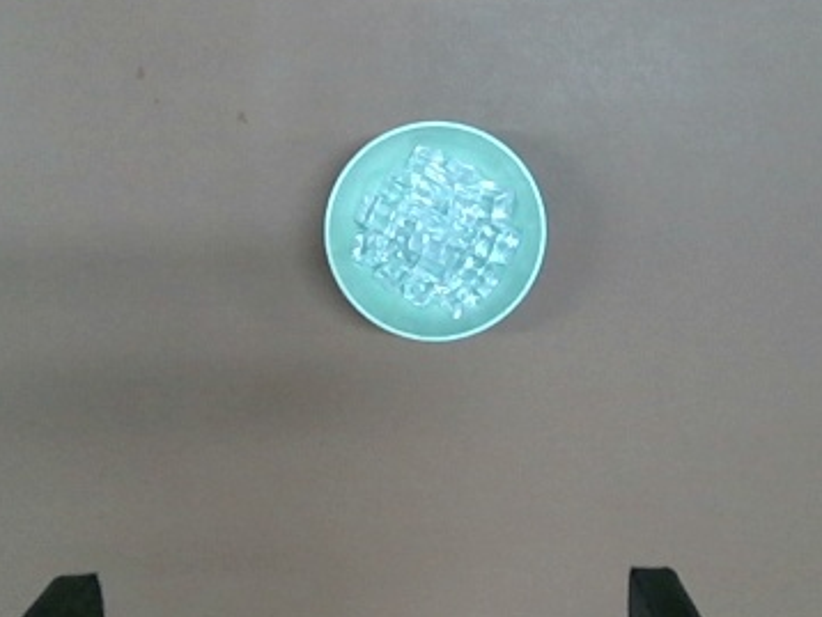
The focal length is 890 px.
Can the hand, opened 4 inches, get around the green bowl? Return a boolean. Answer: False
